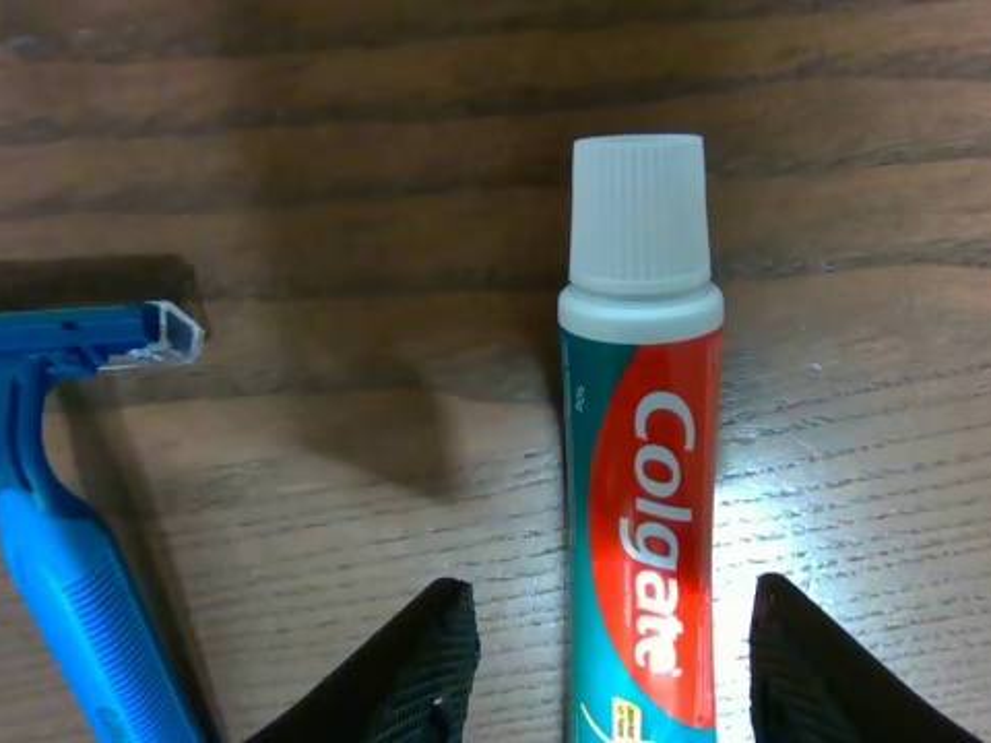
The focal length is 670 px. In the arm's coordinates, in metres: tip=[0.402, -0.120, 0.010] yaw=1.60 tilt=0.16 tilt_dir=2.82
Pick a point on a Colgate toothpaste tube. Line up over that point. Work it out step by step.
Colgate toothpaste tube: pixel (641, 475)
Where the gripper would land: (590, 605)
Error right in the image ≈ 0.007 m
Error up in the image ≈ 0.022 m
Image right, in the arm's axes = (cos(yaw), sin(yaw)) = (cos(1.60), sin(1.60)) = (-0.029, 1.000)
Image up, in the arm's axes = (-sin(yaw), cos(yaw)) = (-1.000, -0.029)
Move = error right · image right + error up · image up = 0.007 · (-0.029, 1.000) + 0.022 · (-1.000, -0.029) = (-0.022, 0.006) m
Goal = tip + move = (0.402, -0.120) + (-0.022, 0.006) = (0.380, -0.114) m
Distance to move = √((-0.022)² + 0.006²) = 0.023 m
Lined up before the move (within 0.02 m)? 0.023 ≥ 0.02, so no
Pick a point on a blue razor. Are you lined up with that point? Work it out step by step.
Blue razor: pixel (54, 514)
Where the gripper would land: (590, 605)
Error right in the image ≈ -0.074 m
Error up in the image ≈ 0.014 m
Image right, in the arm's axes = (cos(yaw), sin(yaw)) = (cos(1.60), sin(1.60)) = (-0.029, 1.000)
Image up, in the arm's axes = (-sin(yaw), cos(yaw)) = (-1.000, -0.029)
Move = error right · image right + error up · image up = -0.074 · (-0.029, 1.000) + 0.014 · (-1.000, -0.029) = (-0.012, -0.074) m
Goal = tip + move = (0.402, -0.120) + (-0.012, -0.074) = (0.390, -0.194) m
Distance to move = √((-0.012)² + (-0.074)²) = 0.075 m
Lined up (within 0.02 m)? 0.075 ≥ 0.02, so no
